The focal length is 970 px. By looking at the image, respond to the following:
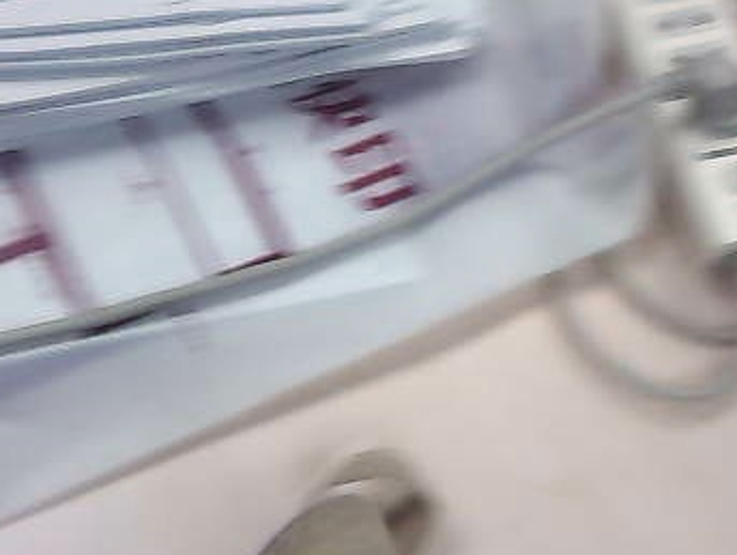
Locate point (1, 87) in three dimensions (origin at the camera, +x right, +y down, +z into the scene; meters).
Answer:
(-0.153, -0.079, 0.421)

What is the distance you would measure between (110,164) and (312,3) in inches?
4.51

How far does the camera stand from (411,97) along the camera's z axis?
0.477 m

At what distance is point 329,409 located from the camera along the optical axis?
1.443 feet

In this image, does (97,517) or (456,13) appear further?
(456,13)

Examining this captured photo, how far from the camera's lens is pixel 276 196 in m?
0.450

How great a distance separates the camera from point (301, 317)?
436 mm

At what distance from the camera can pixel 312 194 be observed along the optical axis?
1.483 feet

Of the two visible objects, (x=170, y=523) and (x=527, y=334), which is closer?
(x=170, y=523)

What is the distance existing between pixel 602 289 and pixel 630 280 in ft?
0.050

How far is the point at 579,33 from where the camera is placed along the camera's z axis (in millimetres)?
516

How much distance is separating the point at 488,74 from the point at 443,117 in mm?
36

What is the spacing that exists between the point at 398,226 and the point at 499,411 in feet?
0.321

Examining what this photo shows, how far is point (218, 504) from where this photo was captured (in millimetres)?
415

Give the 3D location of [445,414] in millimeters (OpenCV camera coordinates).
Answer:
(36, 63, 446)

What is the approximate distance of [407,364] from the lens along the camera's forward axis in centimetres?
45.4

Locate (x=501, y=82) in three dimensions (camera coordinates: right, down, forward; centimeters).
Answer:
(6.6, -9.5, 48.9)

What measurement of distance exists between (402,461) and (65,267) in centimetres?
16.9

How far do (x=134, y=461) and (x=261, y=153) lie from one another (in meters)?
0.151

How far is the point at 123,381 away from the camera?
418mm
